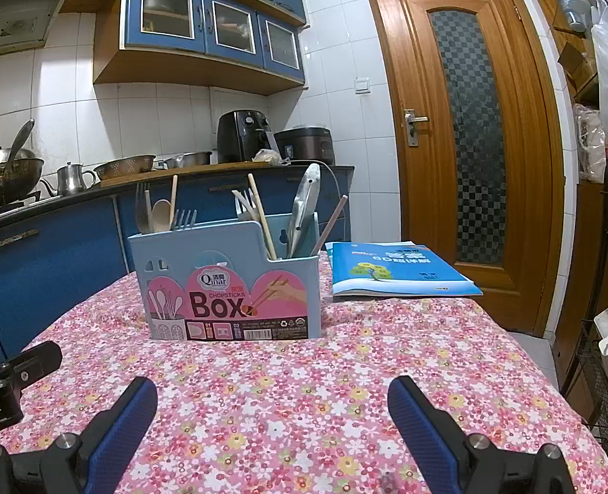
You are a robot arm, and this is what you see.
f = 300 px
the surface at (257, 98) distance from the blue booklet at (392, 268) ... 5.4 feet
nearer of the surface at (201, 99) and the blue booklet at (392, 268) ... the blue booklet at (392, 268)
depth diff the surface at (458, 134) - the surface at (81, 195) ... 2.2 feet
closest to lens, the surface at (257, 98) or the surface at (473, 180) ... the surface at (473, 180)
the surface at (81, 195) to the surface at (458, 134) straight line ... 4.7 feet
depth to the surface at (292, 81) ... 5.0 feet
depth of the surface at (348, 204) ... 5.4 feet
